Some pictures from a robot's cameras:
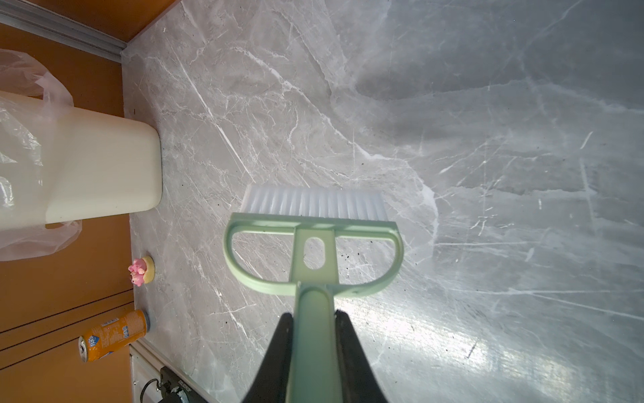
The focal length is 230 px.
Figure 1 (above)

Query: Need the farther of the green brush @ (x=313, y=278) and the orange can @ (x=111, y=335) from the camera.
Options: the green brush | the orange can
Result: the orange can
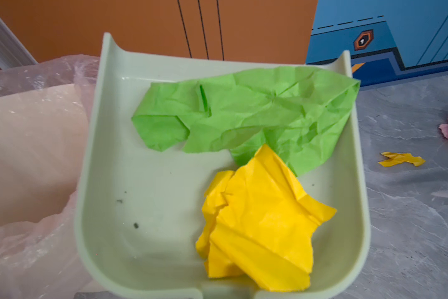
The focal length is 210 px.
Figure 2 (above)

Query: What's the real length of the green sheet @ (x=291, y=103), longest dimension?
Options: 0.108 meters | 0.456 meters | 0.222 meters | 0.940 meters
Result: 0.108 meters
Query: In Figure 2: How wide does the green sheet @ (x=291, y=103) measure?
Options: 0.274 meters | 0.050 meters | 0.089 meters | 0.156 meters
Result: 0.050 meters
